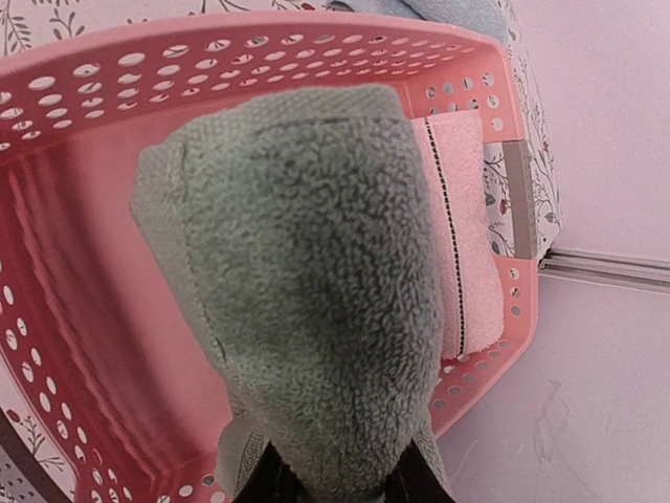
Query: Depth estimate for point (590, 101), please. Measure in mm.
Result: About 333 mm.
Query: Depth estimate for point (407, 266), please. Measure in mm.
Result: About 63 mm.
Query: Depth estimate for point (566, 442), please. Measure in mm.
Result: About 248 mm.
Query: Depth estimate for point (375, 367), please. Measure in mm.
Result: About 62 mm.
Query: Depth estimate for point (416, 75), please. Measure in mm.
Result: About 222 mm.
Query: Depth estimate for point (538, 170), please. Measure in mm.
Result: About 385 mm.
